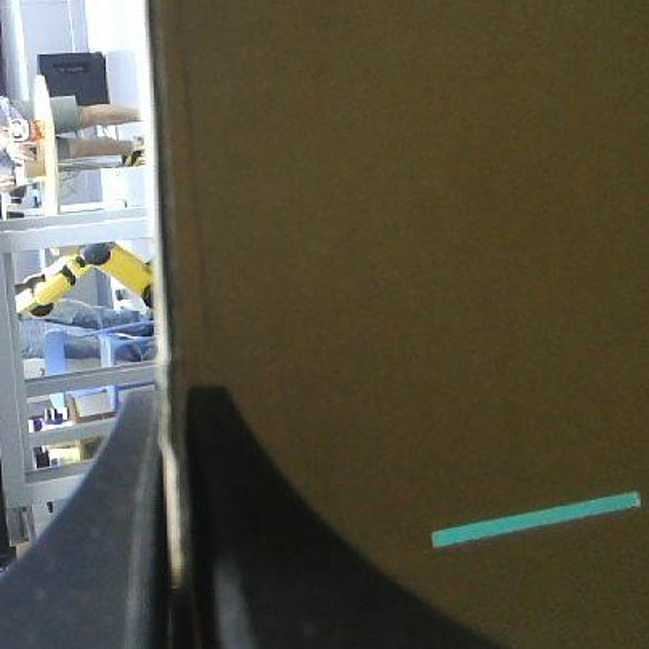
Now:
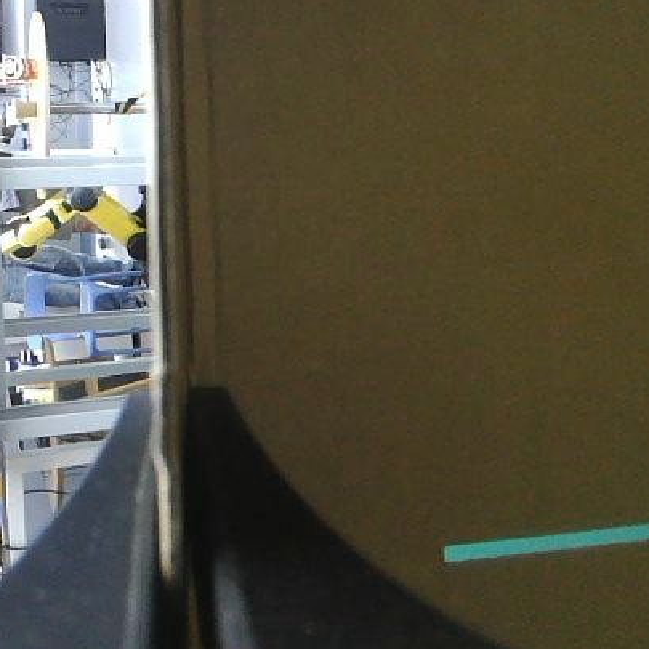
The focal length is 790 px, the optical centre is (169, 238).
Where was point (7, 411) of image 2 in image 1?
[33, 472]
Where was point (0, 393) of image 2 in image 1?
[26, 454]
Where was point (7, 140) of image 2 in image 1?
[18, 200]
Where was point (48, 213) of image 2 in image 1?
[63, 270]
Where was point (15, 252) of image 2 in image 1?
[32, 311]
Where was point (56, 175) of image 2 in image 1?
[69, 233]
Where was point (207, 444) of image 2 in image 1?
on the gripper
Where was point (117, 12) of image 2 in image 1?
[117, 67]
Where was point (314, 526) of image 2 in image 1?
on the gripper
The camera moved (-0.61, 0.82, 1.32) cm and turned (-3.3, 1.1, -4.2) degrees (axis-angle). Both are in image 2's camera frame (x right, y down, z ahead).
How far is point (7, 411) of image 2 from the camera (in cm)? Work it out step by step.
In image 1: (33, 472)
Lens distortion: small
Corrected for the turn = (33, 472) rotated by (3.3, -1.1, 4.2) degrees = (5, 413)
Disparity in x = 5 - 7 = -2 px, too small to triangulate
Estimated depth: about 171.9 cm
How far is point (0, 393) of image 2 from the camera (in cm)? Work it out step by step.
In image 1: (26, 454)
Lens distortion: small
Corrected for the turn = (26, 454) rotated by (3.3, -1.1, 4.2) degrees = (-1, 395)
Disparity in y = 395 - 393 = 2 px, too small to triangulate
Estimated depth: about 169.1 cm
